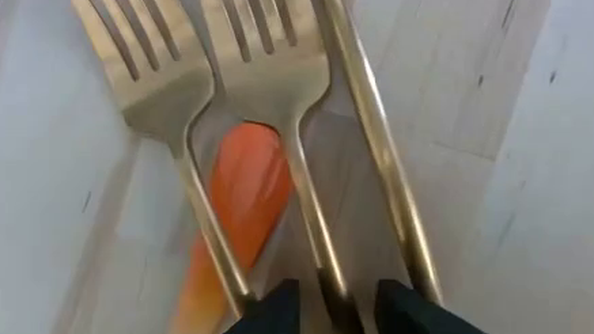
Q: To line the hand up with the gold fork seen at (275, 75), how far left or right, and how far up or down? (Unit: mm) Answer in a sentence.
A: Getting the TCP in line with the gold fork seen at (275, 75) takes 18 millimetres left and 52 millimetres up.
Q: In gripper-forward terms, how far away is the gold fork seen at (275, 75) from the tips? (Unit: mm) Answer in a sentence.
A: The forward offset of the gold fork seen at (275, 75) from the gripper's fingertips along the approach axis is 19 millimetres.
